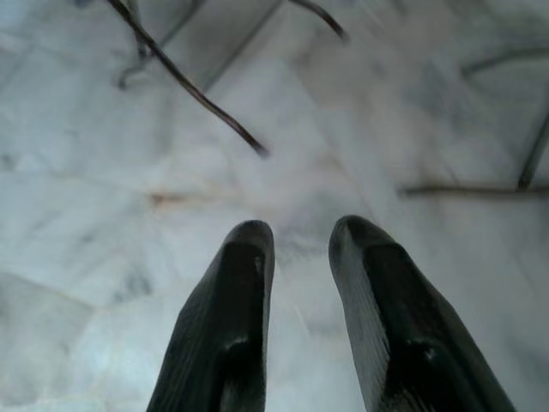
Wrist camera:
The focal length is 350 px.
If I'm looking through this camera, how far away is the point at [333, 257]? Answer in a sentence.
The camera is 9.9 cm from the point at [333, 257].
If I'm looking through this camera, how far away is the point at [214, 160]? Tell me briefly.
Somewhere near 95.6 cm.
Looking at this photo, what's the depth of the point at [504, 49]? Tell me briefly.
Around 92.0 cm.
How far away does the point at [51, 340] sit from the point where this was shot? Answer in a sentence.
The camera is 84.2 cm from the point at [51, 340].
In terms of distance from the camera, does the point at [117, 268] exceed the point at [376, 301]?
Yes.
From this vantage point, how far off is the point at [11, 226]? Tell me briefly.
Depth: 101.2 cm.
